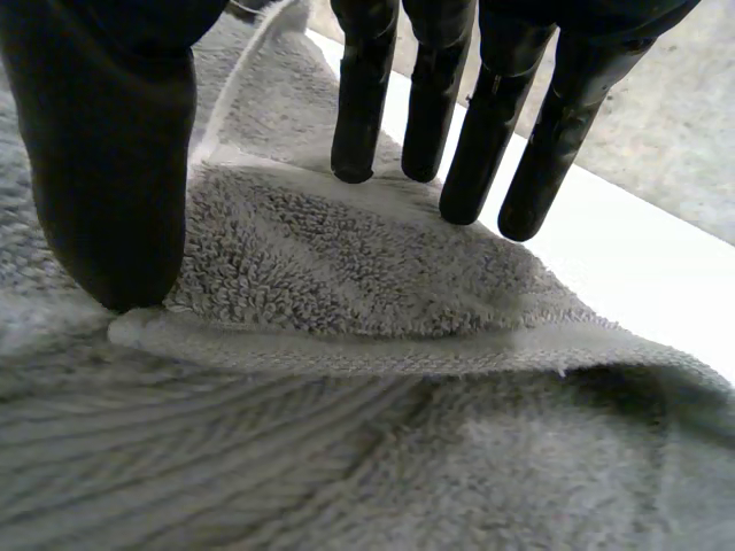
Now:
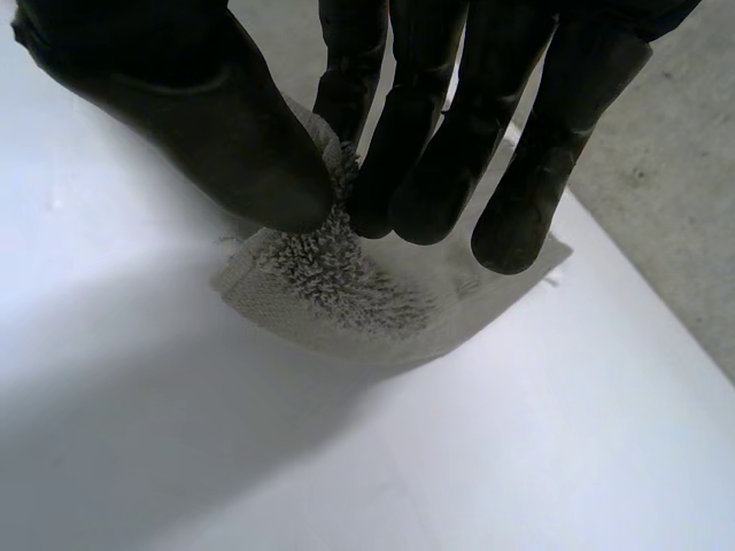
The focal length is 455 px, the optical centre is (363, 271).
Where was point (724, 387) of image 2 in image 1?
out of view
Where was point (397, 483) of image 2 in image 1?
out of view
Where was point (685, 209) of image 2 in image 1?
[674, 116]
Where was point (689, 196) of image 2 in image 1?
[674, 100]
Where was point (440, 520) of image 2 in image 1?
out of view
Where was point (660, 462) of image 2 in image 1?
out of view
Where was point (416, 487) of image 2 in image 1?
out of view
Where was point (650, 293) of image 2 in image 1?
[677, 221]
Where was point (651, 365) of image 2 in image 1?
out of view
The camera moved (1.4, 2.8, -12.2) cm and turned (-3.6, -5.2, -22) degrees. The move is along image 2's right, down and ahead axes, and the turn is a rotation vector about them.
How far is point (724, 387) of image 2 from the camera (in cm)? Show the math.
Same point in image 1: out of view, so can't triangulate
Depth ≈ 51.7 cm
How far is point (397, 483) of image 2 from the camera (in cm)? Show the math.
Same point in image 1: out of view, so can't triangulate
Depth ≈ 19.2 cm
